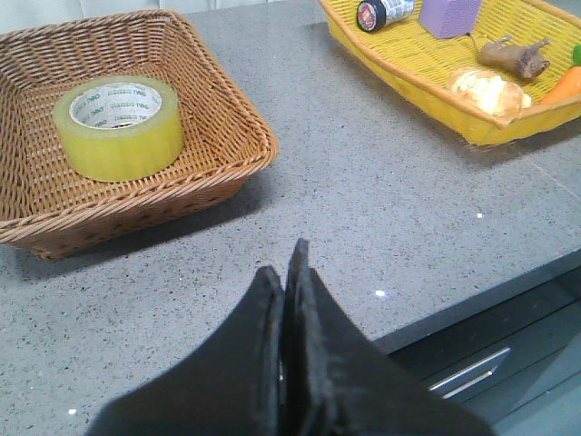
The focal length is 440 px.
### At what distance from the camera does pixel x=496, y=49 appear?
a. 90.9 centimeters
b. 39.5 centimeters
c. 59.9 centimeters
c

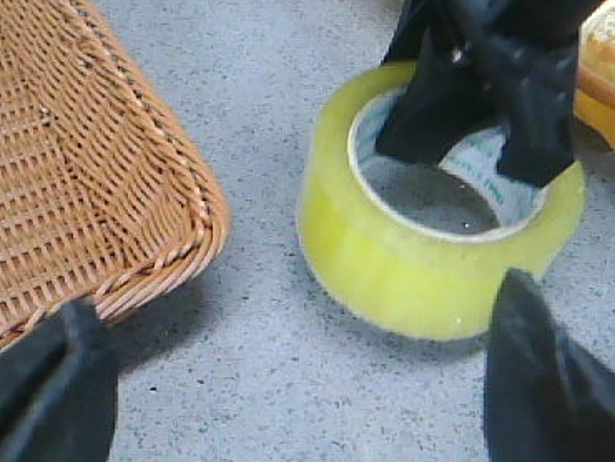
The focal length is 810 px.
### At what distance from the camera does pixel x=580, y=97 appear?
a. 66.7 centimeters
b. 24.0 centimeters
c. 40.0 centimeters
c

